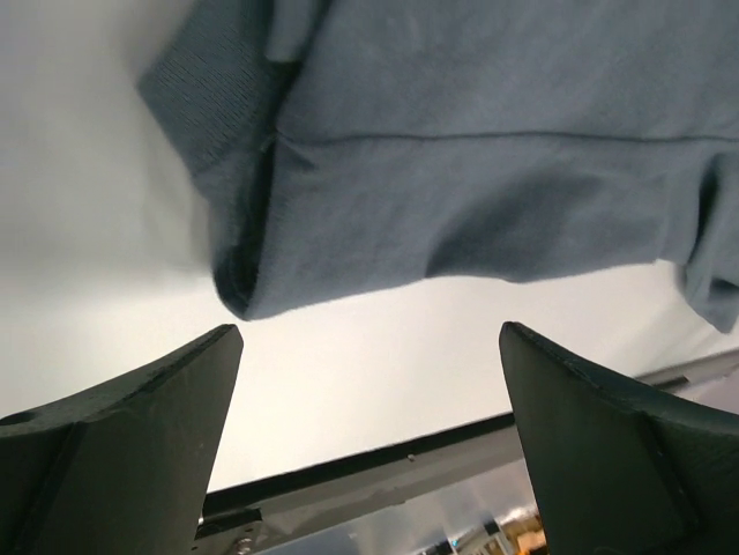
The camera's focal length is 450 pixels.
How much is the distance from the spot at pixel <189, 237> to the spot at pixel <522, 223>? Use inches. About 5.0 in apart.
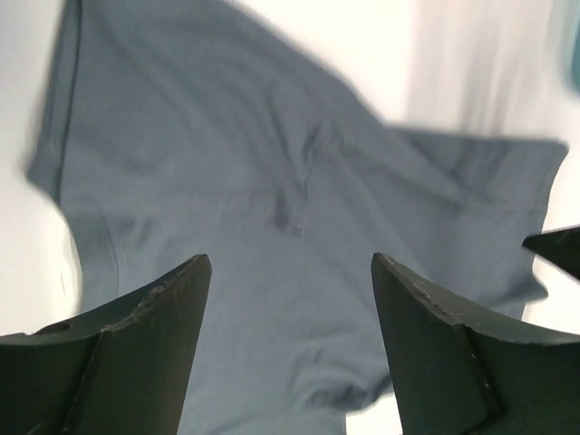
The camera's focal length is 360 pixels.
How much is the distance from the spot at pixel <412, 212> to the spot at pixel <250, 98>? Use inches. About 8.9 in apart.
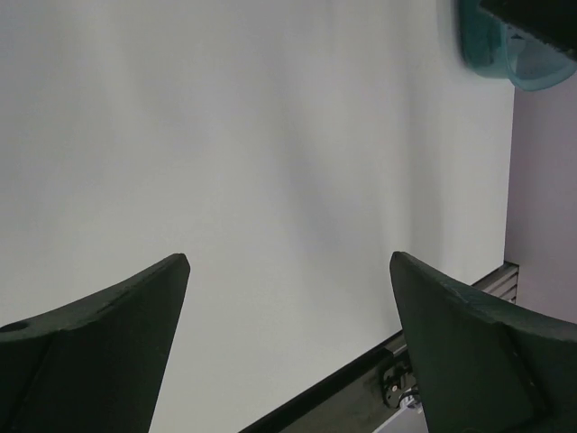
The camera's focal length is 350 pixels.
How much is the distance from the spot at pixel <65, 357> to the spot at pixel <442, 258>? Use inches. About 22.8 in apart.
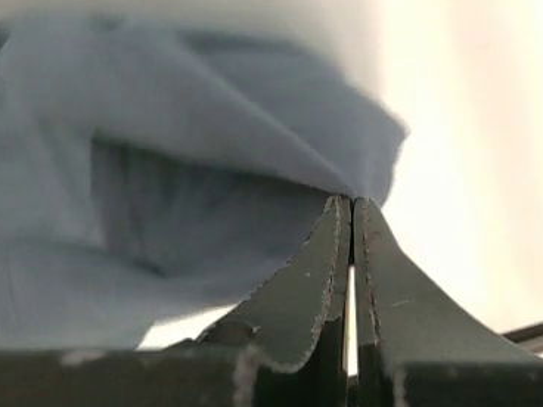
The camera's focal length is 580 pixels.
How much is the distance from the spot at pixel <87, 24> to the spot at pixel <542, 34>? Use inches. About 11.1 in apart.
